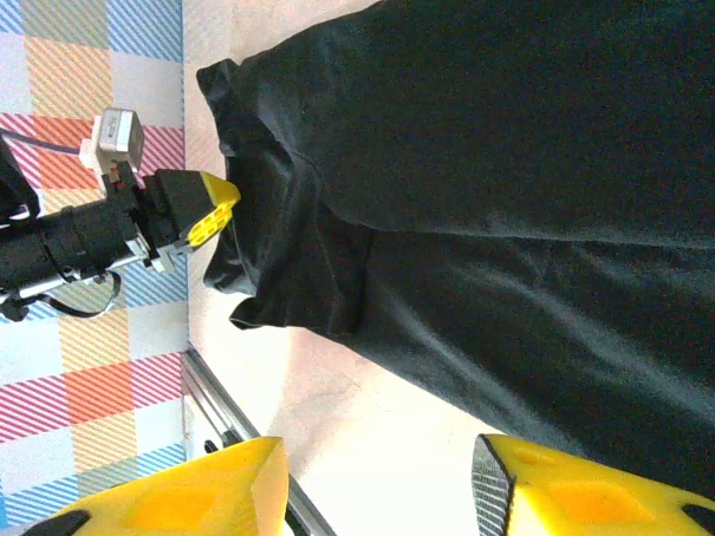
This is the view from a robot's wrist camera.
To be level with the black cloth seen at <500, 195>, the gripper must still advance 14 cm.
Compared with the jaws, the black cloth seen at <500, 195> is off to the right.
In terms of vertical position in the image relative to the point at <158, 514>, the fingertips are further up.
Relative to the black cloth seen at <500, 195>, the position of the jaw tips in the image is lower.
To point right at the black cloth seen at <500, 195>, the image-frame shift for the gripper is up.
